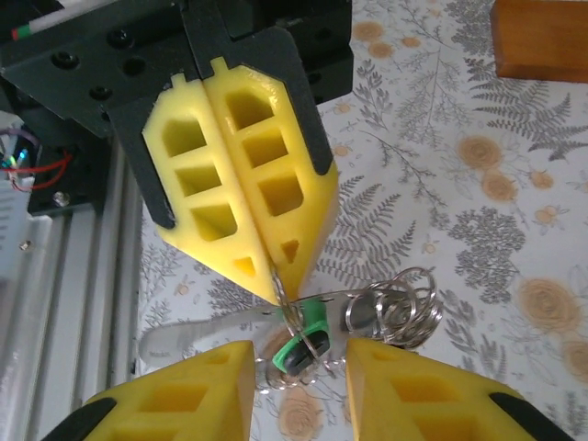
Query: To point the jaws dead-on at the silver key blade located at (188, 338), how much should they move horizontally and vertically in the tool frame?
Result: 81 mm left and 123 mm down
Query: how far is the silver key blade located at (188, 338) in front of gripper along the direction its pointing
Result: 137 mm
